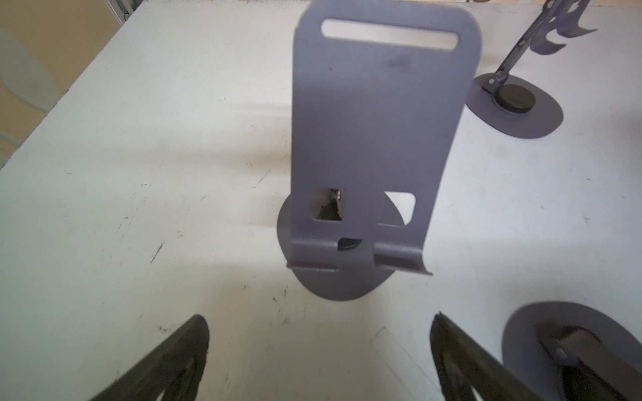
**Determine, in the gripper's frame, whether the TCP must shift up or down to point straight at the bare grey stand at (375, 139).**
up

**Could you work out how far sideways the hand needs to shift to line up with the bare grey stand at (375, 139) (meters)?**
right: 0.020 meters

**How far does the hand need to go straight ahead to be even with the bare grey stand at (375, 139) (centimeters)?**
1.5 centimeters

